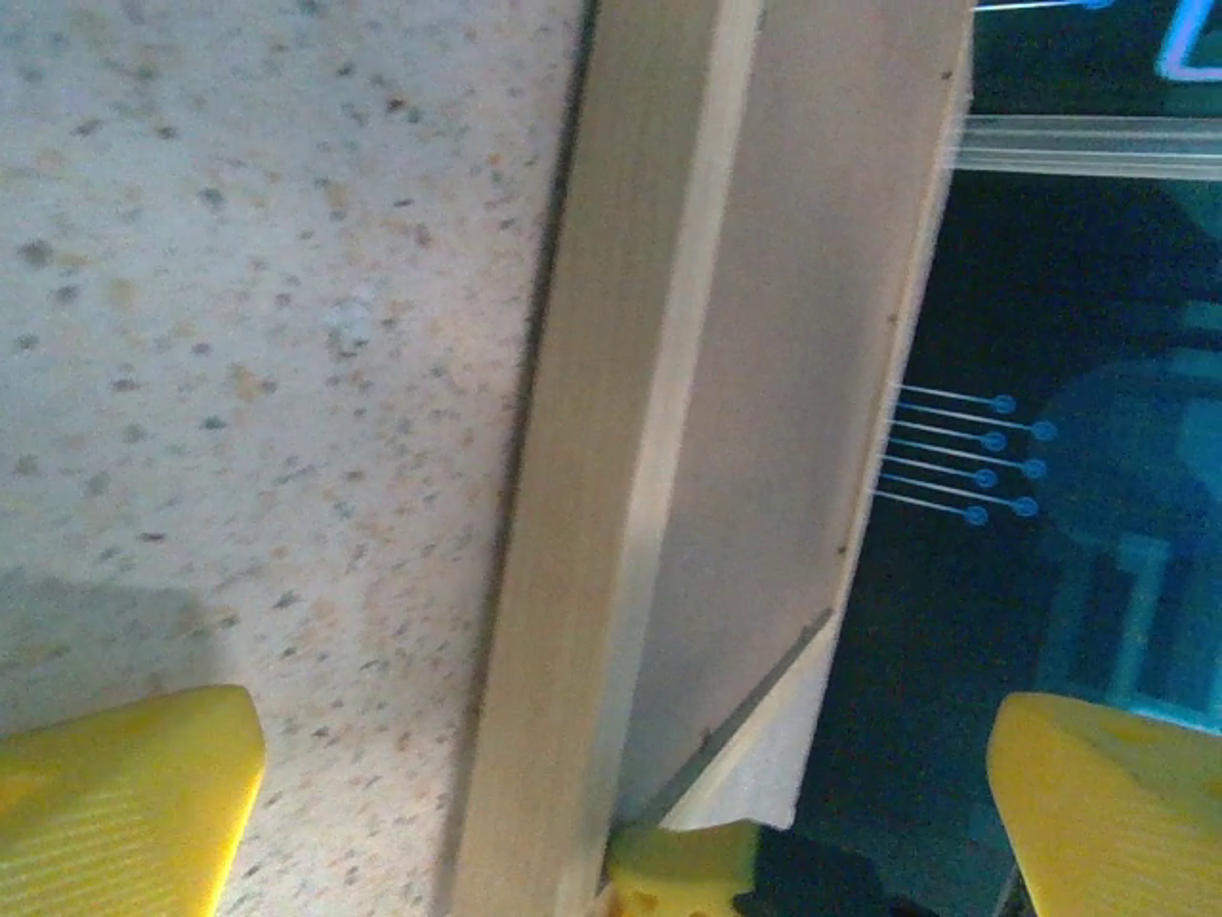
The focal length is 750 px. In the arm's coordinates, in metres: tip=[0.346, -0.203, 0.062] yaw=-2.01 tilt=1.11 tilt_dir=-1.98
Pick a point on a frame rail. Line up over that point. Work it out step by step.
Frame rail: at (592, 478)
Going straight down, the gripper lands at: (325, 614)
Gap right in the image ≈ 0.046 m
Gap up in the image ≈ 0.007 m
Image right, in the arm's axes = (cos(yaw), sin(yaw)) = (cos(-2.01), sin(-2.01)) = (-0.425, -0.905)
Image up, in the arm's axes = (-sin(yaw), cos(yaw)) = (0.905, -0.425)
Move = gap right · image right + gap up · image up = 0.046 · (-0.425, -0.905) + 0.007 · (0.905, -0.425) = (-0.013, -0.045) m
Target = tip + move = (0.346, -0.203) + (-0.013, -0.045) = (0.333, -0.248) m
Distance to move = √((-0.013)² + (-0.045)²) = 0.047 m
Lined up before the move (within 0.02 m)? 0.047 ≥ 0.02, so no
